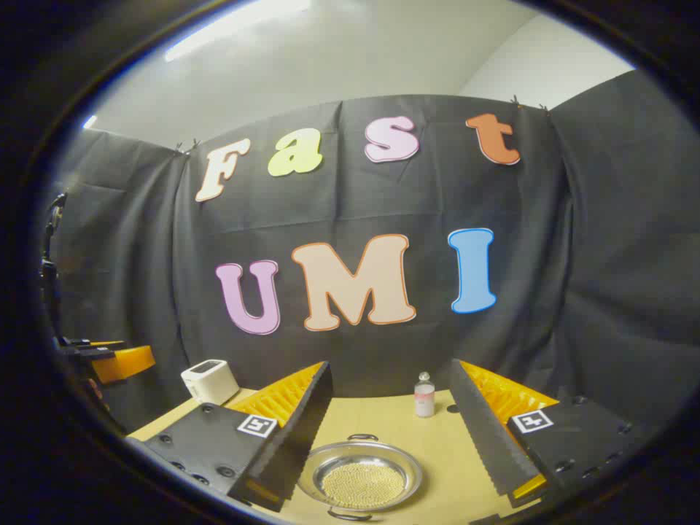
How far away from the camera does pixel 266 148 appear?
79.6 centimetres

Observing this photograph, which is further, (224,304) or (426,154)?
(224,304)

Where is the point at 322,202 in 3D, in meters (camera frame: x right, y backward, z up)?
(-0.094, -0.746, 0.222)

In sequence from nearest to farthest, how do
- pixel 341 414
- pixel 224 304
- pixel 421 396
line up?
pixel 421 396 < pixel 341 414 < pixel 224 304

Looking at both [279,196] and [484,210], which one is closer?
[484,210]

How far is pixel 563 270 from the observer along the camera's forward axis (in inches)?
23.32

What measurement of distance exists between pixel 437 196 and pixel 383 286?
0.373 meters

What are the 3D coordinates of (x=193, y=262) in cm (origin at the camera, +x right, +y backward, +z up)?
(-66.6, -83.1, 0.4)

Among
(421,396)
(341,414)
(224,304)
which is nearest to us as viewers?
(421,396)

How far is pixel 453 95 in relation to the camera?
703mm

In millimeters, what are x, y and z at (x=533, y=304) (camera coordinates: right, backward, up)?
(650, -641, -171)

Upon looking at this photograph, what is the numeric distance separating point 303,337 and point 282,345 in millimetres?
96

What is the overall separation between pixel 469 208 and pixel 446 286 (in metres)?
0.306

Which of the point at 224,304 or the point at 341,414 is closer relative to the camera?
the point at 341,414

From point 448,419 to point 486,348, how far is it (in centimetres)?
31.6

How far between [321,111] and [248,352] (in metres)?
1.099

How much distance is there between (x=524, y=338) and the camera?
640 millimetres

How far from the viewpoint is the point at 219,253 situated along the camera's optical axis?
2.648ft

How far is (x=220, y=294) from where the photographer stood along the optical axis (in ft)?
2.629

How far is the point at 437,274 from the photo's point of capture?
692 millimetres

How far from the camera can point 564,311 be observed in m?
0.588

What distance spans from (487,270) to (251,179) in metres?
0.930

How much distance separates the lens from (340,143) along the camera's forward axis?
741 mm
